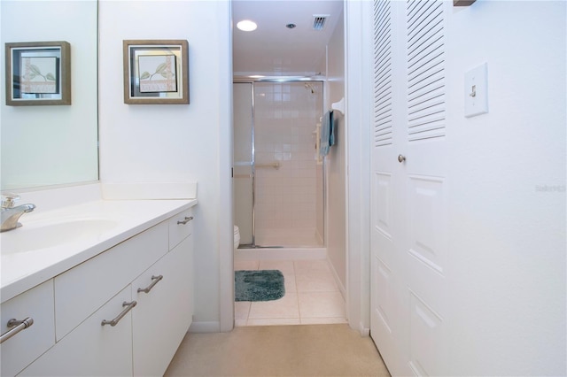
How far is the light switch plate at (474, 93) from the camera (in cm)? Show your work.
Edges: (476, 66), (476, 115)
Actual size ~ 12.4 cm
Size in the image = 115 - 66 = 49 px
Focal length ~ 290 px
Depth = focal length * actual size / size in the image = 290 * 12.4 / 49 = 73.4 cm
